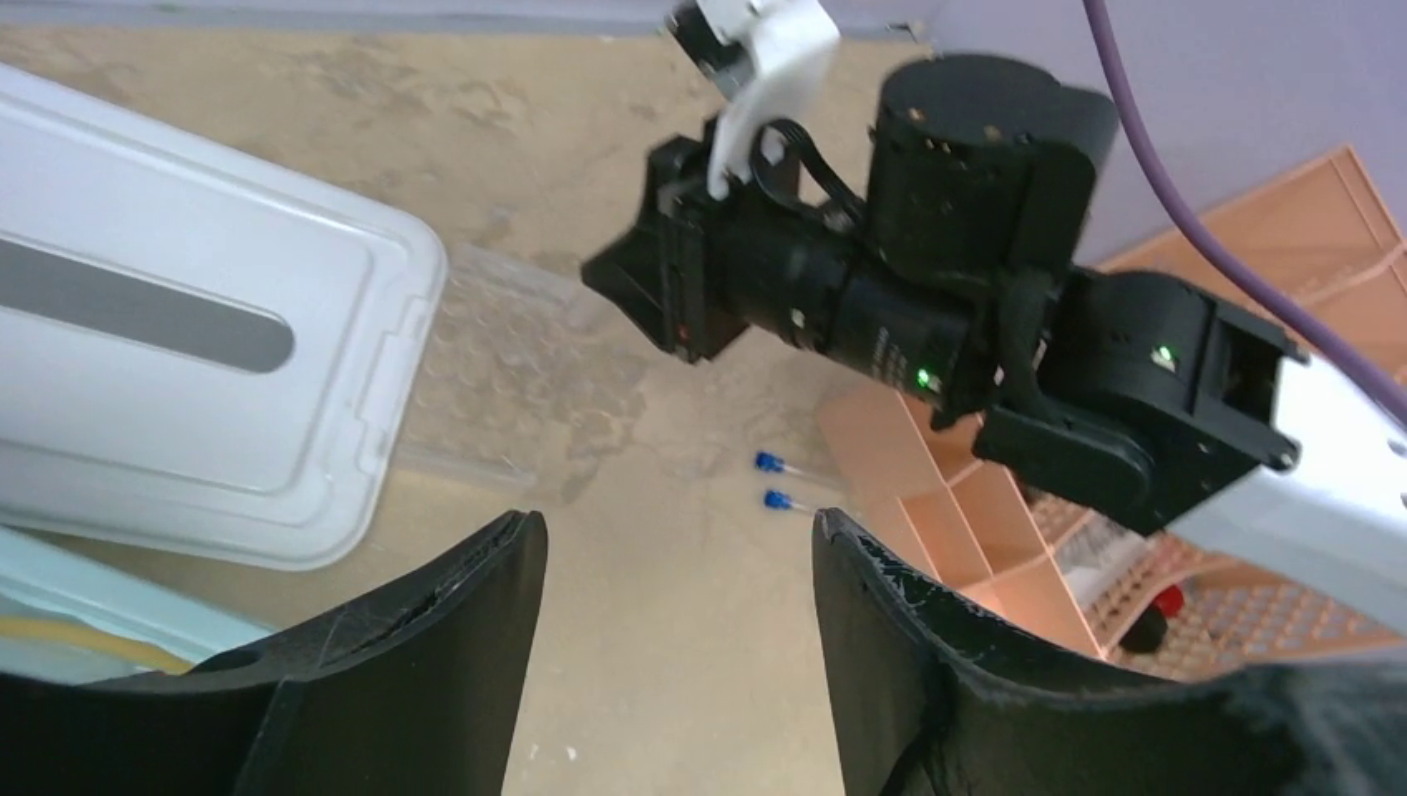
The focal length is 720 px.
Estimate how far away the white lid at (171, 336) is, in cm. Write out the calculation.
Actual size ≈ 21.2 cm
Opposite edges: (110, 539), (229, 149)
Size in pixels = √((229 - 110)² + (539 - 149)²) = 408 px
Distance from the camera = focal length × actual size / size in pixels = 720 × 21.2 / 408 = 37.4 cm
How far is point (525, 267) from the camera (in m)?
0.47
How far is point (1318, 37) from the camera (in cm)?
54.4
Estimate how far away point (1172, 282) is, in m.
0.25
